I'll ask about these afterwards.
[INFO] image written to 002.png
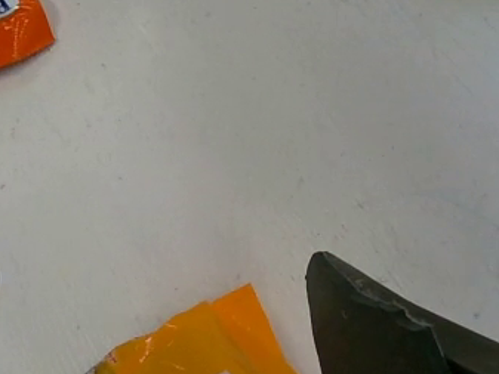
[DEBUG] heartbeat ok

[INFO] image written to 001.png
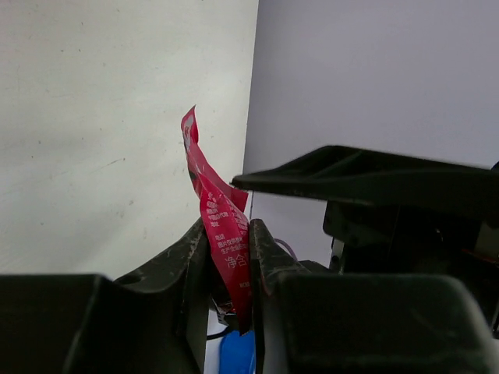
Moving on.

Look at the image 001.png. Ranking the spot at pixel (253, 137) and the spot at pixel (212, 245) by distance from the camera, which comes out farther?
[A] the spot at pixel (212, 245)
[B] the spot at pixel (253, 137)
B
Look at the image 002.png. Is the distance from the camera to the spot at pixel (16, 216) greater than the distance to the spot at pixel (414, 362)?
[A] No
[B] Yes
B
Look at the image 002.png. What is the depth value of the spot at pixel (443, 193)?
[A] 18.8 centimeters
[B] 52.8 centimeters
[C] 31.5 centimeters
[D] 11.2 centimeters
C
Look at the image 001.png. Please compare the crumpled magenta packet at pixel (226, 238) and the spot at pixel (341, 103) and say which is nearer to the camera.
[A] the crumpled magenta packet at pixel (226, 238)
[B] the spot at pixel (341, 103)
A
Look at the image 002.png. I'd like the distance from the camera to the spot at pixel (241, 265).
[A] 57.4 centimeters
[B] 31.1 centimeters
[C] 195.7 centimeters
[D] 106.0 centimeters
B
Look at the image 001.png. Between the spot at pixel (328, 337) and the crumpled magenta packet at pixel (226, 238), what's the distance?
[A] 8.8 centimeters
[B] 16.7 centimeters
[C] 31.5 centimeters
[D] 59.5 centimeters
A
